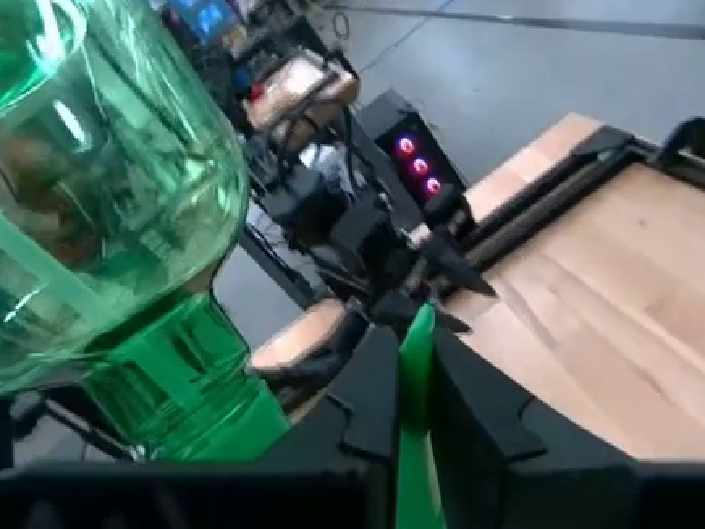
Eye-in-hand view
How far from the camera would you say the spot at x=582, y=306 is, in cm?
55.3 centimeters
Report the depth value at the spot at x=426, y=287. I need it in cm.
48.9 centimeters
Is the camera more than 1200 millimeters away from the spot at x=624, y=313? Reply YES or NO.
NO
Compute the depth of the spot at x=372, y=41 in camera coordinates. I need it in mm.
5372 millimeters
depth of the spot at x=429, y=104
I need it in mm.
3590 millimeters
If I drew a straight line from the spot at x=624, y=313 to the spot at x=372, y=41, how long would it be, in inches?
212.2 inches
